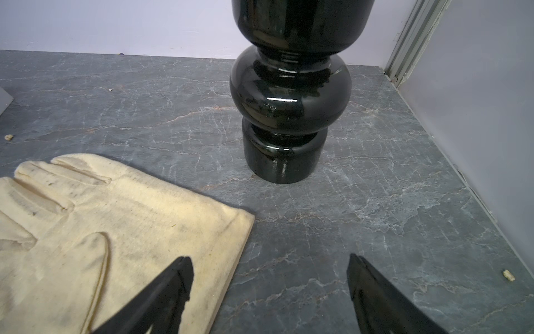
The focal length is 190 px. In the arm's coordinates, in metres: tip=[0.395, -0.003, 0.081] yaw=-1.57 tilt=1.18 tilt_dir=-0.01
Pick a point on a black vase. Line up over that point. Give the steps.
Black vase: at (289, 95)
Where the gripper would land: (266, 294)
Error right in the image ≈ 0.014 m
Error up in the image ≈ 0.098 m
Image right, in the arm's axes = (cos(yaw), sin(yaw)) = (cos(-1.57), sin(-1.57)) = (0.001, -1.000)
Image up, in the arm's axes = (-sin(yaw), cos(yaw)) = (1.000, 0.001)
Move = error right × image right + error up × image up = 0.014 × (0.001, -1.000) + 0.098 × (1.000, 0.001) = (0.098, -0.014) m
Goal = tip + move = (0.395, -0.003) + (0.098, -0.014) = (0.493, -0.017) m
Distance to move = √(0.098² + (-0.014)²) = 0.099 m
Lined up to begin with (within 0.02 m)? 0.099 ≥ 0.02, so no
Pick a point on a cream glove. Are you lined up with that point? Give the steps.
Cream glove: at (121, 231)
Where the gripper would land: (266, 294)
Error right in the image ≈ -0.127 m
Error up in the image ≈ 0.039 m
Image right, in the arm's axes = (cos(yaw), sin(yaw)) = (cos(-1.57), sin(-1.57)) = (0.001, -1.000)
Image up, in the arm's axes = (-sin(yaw), cos(yaw)) = (1.000, 0.001)
Move = error right × image right + error up × image up = -0.127 × (0.001, -1.000) + 0.039 × (1.000, 0.001) = (0.039, 0.127) m
Goal = tip + move = (0.395, -0.003) + (0.039, 0.127) = (0.434, 0.124) m
Distance to move = √(0.039² + 0.127²) = 0.133 m
Lined up (within 0.02 m)? 0.133 ≥ 0.02, so no
